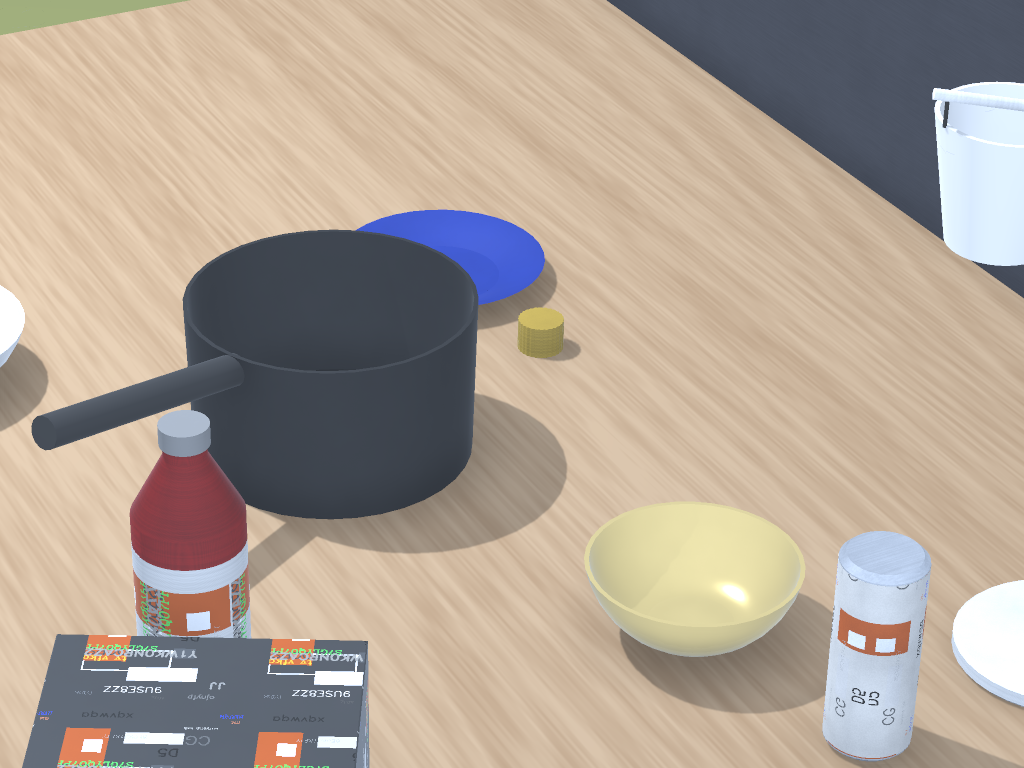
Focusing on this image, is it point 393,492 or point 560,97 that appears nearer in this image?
point 393,492

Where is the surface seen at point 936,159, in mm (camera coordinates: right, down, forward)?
(336, -178, 2191)

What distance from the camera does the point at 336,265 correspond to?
1.97 meters

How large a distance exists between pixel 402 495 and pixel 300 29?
0.81 metres

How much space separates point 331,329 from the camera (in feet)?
6.55

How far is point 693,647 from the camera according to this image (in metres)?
1.69

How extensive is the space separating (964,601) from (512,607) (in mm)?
291

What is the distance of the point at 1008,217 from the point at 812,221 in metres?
0.68

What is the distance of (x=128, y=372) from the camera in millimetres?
2011

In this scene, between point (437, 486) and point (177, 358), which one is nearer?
point (437, 486)

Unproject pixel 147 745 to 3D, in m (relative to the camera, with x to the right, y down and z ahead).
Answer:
(-0.196, 0.195, 1.491)

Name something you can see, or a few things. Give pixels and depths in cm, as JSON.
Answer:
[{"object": "bowl", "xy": [694, 576], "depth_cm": 178.4}, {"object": "cap", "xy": [540, 332], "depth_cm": 202.8}]

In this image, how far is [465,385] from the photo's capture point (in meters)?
1.87

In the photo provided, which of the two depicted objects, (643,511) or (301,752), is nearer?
(301,752)

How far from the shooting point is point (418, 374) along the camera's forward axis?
5.954ft

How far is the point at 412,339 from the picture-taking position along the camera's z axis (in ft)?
6.50

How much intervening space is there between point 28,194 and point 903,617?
953mm

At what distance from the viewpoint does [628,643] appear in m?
1.74
